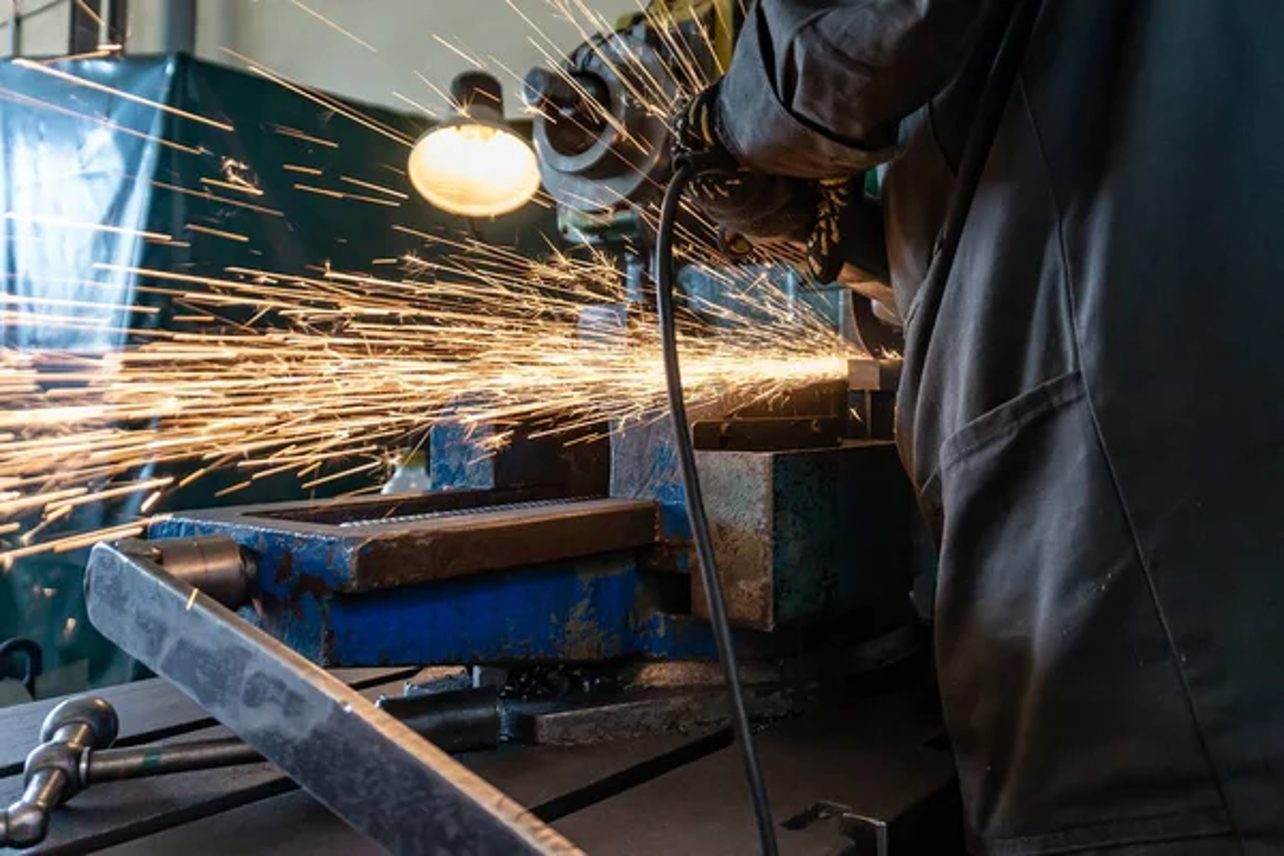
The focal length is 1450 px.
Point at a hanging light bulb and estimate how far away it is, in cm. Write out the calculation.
Position in the image: (476, 155)
Endpoints: (471, 71), (478, 215)
Size in the image = sqrt((478 - 471)^2 + (215 - 71)^2) = 144 px
True size ≈ 16.0 cm
Distance from the camera = focal length * true size / size in the image = 1450 * 16.0 / 144 = 161.1 cm
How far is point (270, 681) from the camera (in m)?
0.821
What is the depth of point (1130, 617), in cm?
81.8
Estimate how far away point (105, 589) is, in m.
0.924
